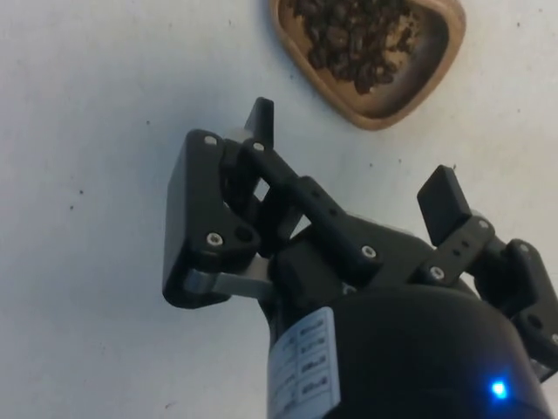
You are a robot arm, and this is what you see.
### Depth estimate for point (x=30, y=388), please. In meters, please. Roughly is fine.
0.47

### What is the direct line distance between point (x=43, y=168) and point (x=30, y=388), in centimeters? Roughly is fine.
24

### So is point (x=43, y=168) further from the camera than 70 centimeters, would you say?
no

